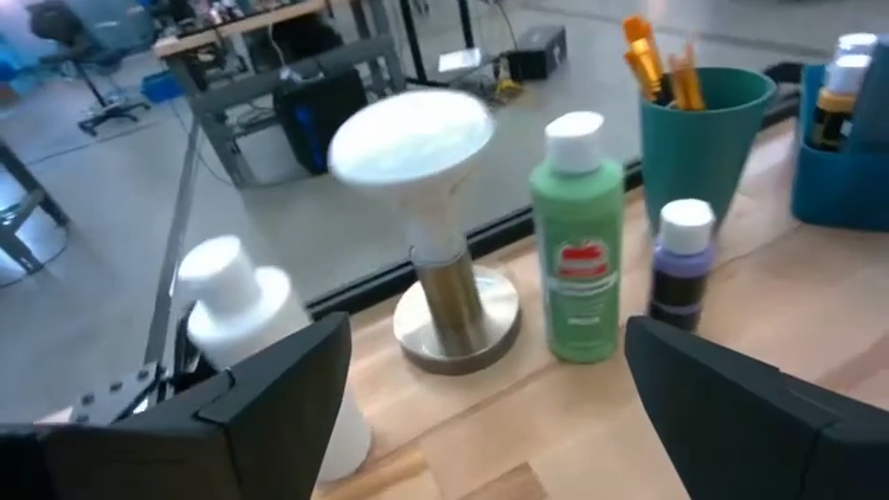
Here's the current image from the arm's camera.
If this image is rotated 90 degrees counterclockwise, would the white bottle at (247,313) end up above or below the gripper?
below
To reach the blue tray at (841,179) from the image centre, should the gripper move towards or away from the image's right edge?
towards
If arms enter from the left and right edges of the photo and the nearer arm always does the grasp, should the right arm take the blue tray at (841,179)?
yes
